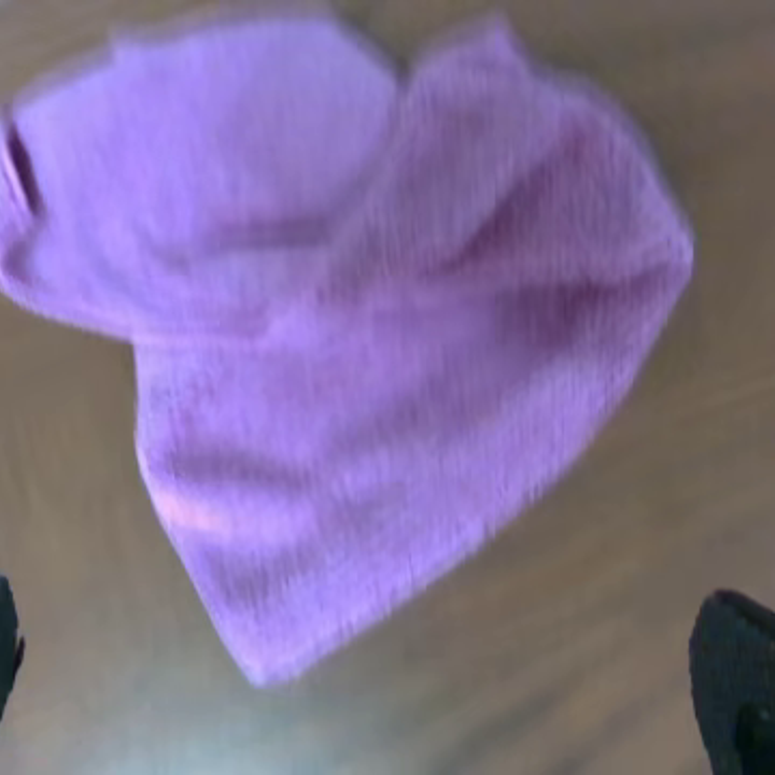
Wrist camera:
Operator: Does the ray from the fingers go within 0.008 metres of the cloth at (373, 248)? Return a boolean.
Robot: False
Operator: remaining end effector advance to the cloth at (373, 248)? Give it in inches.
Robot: Around 5.8 inches to go.
